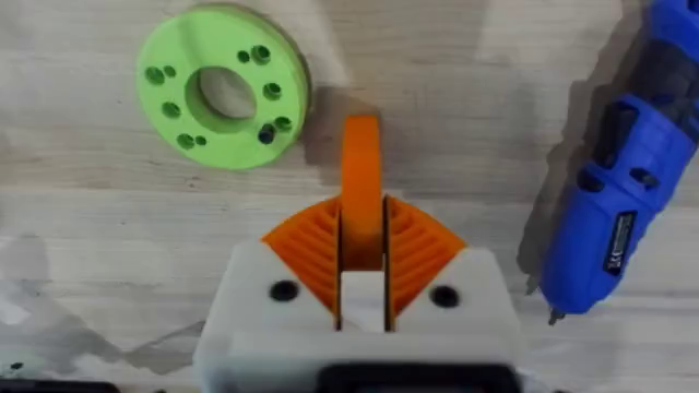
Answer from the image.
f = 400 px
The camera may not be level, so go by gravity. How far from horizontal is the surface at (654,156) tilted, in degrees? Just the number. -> 11
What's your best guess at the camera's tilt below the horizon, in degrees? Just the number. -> 55
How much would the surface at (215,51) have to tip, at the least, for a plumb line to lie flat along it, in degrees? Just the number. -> 88
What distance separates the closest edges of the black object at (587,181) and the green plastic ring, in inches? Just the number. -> 6
